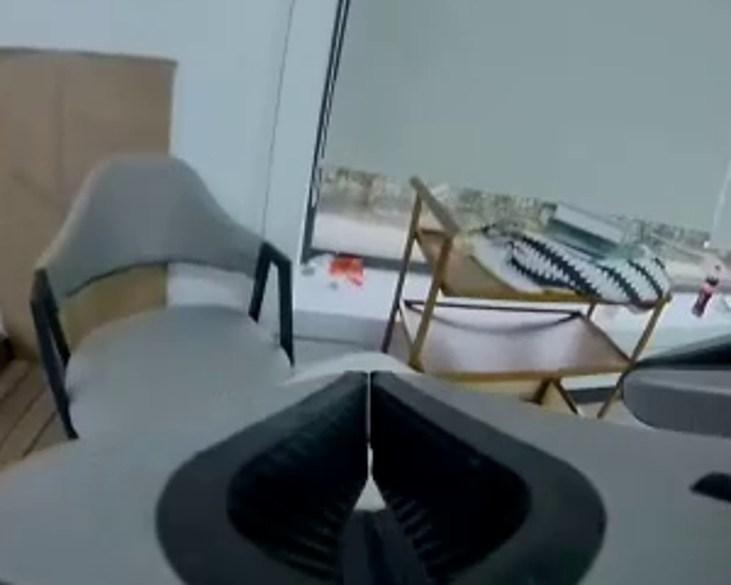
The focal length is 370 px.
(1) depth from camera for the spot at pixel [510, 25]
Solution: Looks like 33.3 inches.
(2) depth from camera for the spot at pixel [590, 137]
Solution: Looks like 41.1 inches.
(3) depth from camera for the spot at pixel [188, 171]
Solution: Looks like 32.1 inches.
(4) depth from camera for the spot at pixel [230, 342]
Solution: Looks like 31.8 inches.
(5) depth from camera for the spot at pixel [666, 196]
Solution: Looks like 46.7 inches.
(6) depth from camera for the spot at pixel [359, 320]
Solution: Looks like 42.4 inches.
